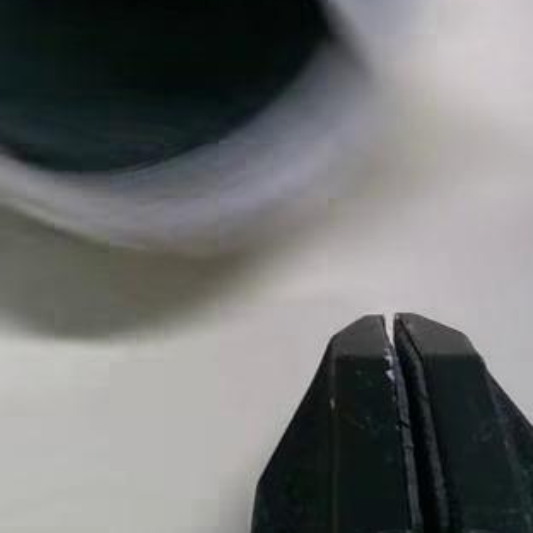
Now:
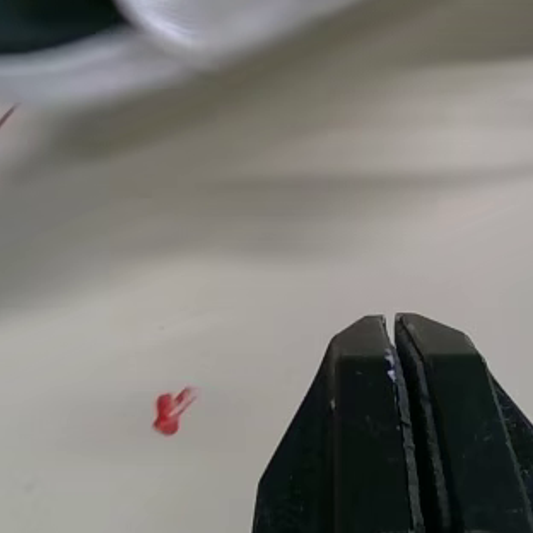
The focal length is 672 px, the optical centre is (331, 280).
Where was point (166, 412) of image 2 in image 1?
out of view
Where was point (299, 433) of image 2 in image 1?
on the gripper
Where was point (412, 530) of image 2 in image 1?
on the gripper
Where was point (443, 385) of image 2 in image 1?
on the gripper
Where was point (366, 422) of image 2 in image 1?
on the gripper
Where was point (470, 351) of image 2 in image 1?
on the gripper
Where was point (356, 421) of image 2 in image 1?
on the gripper
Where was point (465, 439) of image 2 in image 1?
on the gripper
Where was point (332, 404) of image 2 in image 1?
on the gripper
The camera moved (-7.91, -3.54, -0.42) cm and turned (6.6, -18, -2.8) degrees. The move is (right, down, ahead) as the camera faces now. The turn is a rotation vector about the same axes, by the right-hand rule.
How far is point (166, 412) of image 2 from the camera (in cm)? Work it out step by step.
Same point in image 1: out of view, so can't triangulate
Estimated depth ≈ 14.7 cm
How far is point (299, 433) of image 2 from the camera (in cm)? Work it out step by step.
Same point in image 1: it moves with the camera, so can't triangulate
Estimated depth ≈ 7.1 cm
